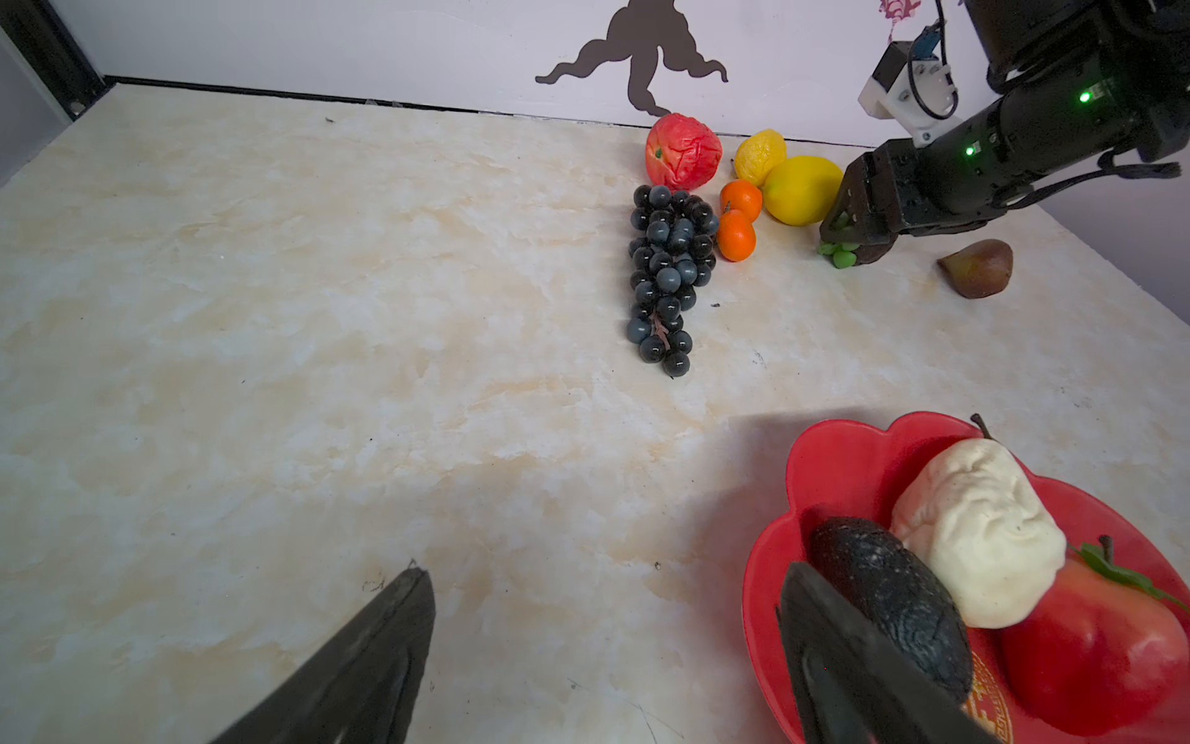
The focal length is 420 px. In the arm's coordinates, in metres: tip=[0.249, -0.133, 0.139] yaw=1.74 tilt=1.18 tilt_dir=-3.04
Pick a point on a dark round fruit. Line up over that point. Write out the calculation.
Dark round fruit: at (651, 347)
Where the gripper would land: (557, 663)
Error right in the picture ~ 0.055 m
Error up in the picture ~ 0.172 m
Picture right, in the arm's axes = (cos(yaw), sin(yaw)) = (cos(1.74), sin(1.74)) = (-0.168, 0.986)
Picture up, in the arm's axes = (-sin(yaw), cos(yaw)) = (-0.986, -0.168)
Move = error right * picture right + error up * picture up = 0.055 * (-0.168, 0.986) + 0.172 * (-0.986, -0.168) = (-0.179, 0.025) m
New position = tip + move = (0.249, -0.133) + (-0.179, 0.025) = (0.070, -0.108) m
Distance to move = sqrt((-0.179)**2 + 0.025**2) = 0.181 m
Already lined up (within 0.02 m)? 0.181 >= 0.02, so no
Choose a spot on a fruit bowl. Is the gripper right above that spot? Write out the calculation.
Fruit bowl: at (853, 466)
Where the gripper would land: (557, 663)
Error right in the picture ~ 0.164 m
Error up in the picture ~ 0.087 m
Picture right, in the arm's axes = (cos(yaw), sin(yaw)) = (cos(1.74), sin(1.74)) = (-0.168, 0.986)
Picture up, in the arm's axes = (-sin(yaw), cos(yaw)) = (-0.986, -0.168)
Move = error right * picture right + error up * picture up = 0.164 * (-0.168, 0.986) + 0.087 * (-0.986, -0.168) = (-0.113, 0.147) m
New position = tip + move = (0.249, -0.133) + (-0.113, 0.147) = (0.136, 0.014) m
Distance to move = sqrt((-0.113)**2 + 0.147**2) = 0.185 m
Lined up (within 0.02 m)? 0.185 >= 0.02, so no
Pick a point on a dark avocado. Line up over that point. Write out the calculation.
Dark avocado: at (861, 559)
Where the gripper would land: (557, 663)
Error right in the picture ~ 0.138 m
Error up in the picture ~ 0.034 m
Picture right, in the arm's axes = (cos(yaw), sin(yaw)) = (cos(1.74), sin(1.74)) = (-0.168, 0.986)
Picture up, in the arm's axes = (-sin(yaw), cos(yaw)) = (-0.986, -0.168)
Move = error right * picture right + error up * picture up = 0.138 * (-0.168, 0.986) + 0.034 * (-0.986, -0.168) = (-0.057, 0.130) m
New position = tip + move = (0.249, -0.133) + (-0.057, 0.130) = (0.192, -0.003) m
Distance to move = sqrt((-0.057)**2 + 0.130**2) = 0.142 m
Already lined up (within 0.02 m)? 0.142 >= 0.02, so no
